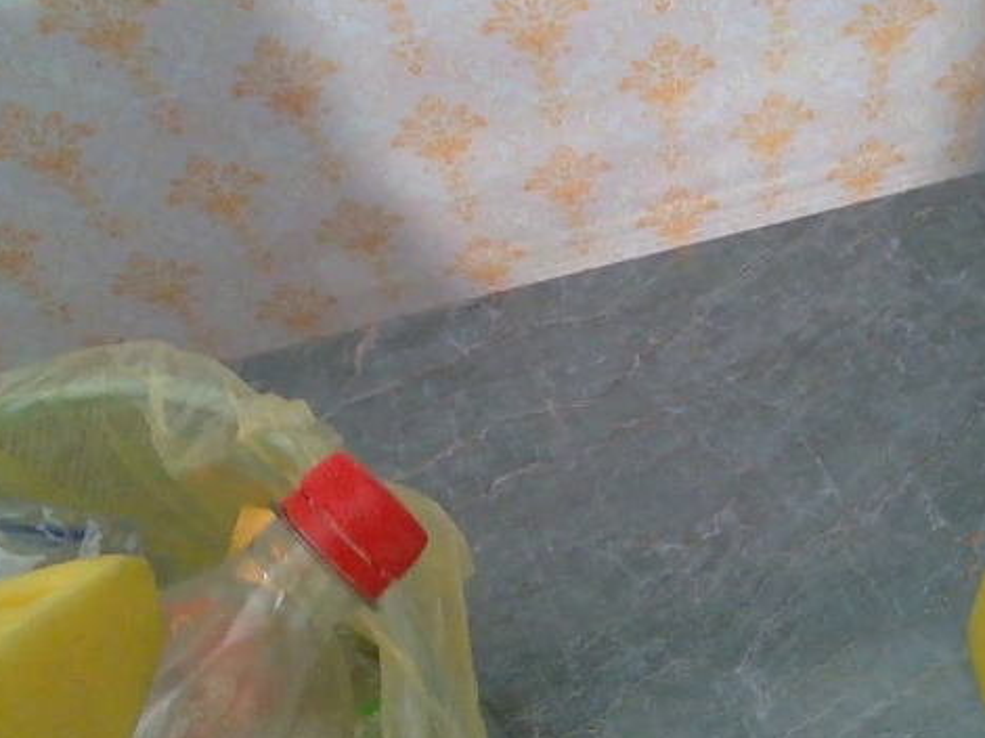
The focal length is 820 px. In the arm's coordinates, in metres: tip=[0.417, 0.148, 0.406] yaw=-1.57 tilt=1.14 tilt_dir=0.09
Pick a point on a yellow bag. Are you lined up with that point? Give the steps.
Yellow bag: pixel (143, 432)
Going straight down, the gripper lands: below the image
Gap right in the image ≈ -0.161 m
Gap up in the image ≈ 0.099 m
Image right, in the arm's axes = (cos(yaw), sin(yaw)) = (cos(-1.57), sin(-1.57)) = (0.001, -1.000)
Image up, in the arm's axes = (-sin(yaw), cos(yaw)) = (1.000, 0.001)
Move = gap right × image right + gap up × image up = -0.161 × (0.001, -1.000) + 0.099 × (1.000, 0.001) = (0.099, 0.161) m
Target = tip + move = (0.417, 0.148) + (0.099, 0.161) = (0.516, 0.309) m
Length of the move = √(0.099² + 0.161²) = 0.189 m
Lined up (within 0.02 m)? 0.189 ≥ 0.02, so no
